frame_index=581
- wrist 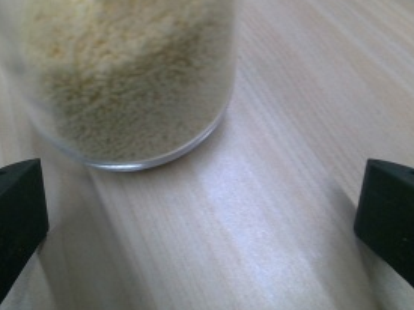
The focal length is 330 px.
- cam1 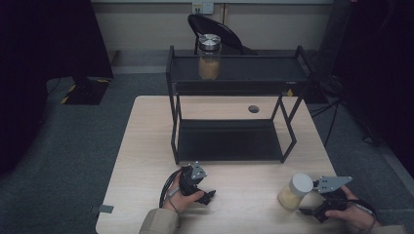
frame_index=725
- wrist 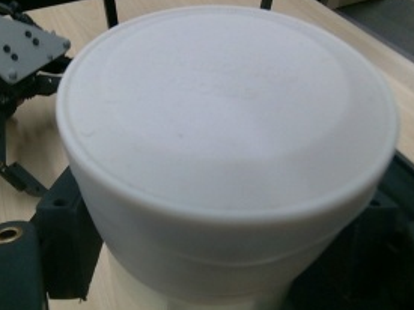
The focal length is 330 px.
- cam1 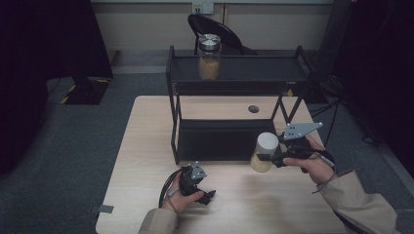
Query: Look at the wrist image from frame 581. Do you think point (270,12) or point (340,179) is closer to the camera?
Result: Point (340,179) sits closer.
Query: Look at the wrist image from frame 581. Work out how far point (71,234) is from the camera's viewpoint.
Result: Maybe 6.7 centimeters.
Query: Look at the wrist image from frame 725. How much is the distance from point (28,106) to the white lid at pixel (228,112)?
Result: It comes to 35.9 centimeters.
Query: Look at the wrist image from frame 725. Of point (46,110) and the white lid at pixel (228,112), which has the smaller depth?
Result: The nearer one is the white lid at pixel (228,112).
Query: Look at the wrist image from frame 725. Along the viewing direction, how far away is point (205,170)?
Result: That's 5.1 centimeters.
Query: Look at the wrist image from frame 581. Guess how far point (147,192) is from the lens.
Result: Around 7.1 centimeters.
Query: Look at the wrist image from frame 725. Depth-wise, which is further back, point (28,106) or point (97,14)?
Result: Point (97,14).
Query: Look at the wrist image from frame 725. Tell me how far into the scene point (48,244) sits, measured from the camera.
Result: It's roughly 6.8 centimeters from the lens.
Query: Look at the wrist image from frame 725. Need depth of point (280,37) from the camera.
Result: That's 7.5 centimeters.
